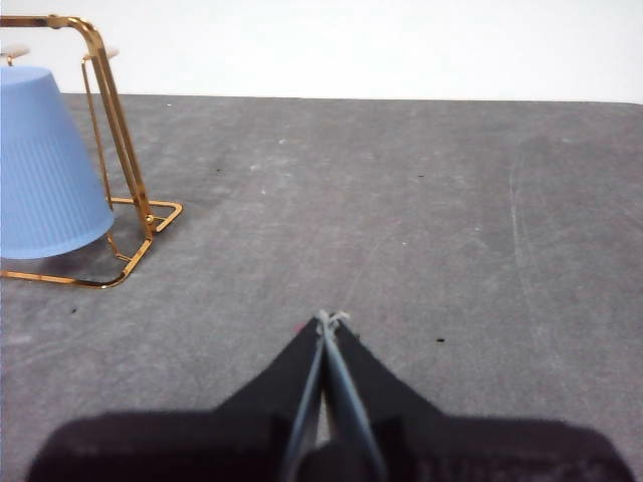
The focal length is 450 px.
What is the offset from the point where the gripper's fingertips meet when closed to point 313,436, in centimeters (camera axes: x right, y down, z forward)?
(-0.5, 1.9, -1.2)

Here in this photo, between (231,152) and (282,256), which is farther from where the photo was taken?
(231,152)

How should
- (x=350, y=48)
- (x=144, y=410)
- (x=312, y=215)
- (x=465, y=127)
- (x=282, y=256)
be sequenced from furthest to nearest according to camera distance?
(x=350, y=48) > (x=465, y=127) > (x=312, y=215) > (x=282, y=256) > (x=144, y=410)

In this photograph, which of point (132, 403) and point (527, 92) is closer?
point (132, 403)

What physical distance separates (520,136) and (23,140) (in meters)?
0.535

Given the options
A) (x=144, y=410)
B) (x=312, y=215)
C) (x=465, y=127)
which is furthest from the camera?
(x=465, y=127)

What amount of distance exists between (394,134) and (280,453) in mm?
565

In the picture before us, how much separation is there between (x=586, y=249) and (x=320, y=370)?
333mm

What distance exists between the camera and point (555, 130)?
600 mm

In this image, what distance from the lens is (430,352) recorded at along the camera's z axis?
0.279 metres

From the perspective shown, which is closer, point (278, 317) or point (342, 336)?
point (342, 336)

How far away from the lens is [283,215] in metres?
0.420

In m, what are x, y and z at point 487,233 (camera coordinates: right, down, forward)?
(0.136, -0.005, 0.391)

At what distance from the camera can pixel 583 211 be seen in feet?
1.382

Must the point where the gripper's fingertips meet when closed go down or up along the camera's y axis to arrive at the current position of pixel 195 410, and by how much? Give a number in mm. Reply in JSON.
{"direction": "down", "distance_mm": 62}

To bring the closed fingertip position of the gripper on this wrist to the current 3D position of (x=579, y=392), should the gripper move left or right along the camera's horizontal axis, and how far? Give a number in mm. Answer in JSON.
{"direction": "right", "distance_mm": 138}

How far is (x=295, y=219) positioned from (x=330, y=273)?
88mm

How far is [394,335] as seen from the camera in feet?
0.953

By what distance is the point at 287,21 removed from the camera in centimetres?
68.0

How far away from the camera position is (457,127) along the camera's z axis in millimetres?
616

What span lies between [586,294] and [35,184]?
371 millimetres

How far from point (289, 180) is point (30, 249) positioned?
25.3 cm

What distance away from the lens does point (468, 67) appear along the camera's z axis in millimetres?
694

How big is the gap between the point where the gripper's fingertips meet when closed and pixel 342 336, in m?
0.011

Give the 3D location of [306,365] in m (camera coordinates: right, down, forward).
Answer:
(-0.005, 0.027, 0.097)

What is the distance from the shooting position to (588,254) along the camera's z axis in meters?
0.363

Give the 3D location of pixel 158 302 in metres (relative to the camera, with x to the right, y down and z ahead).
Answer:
(-0.120, 0.044, 0.319)
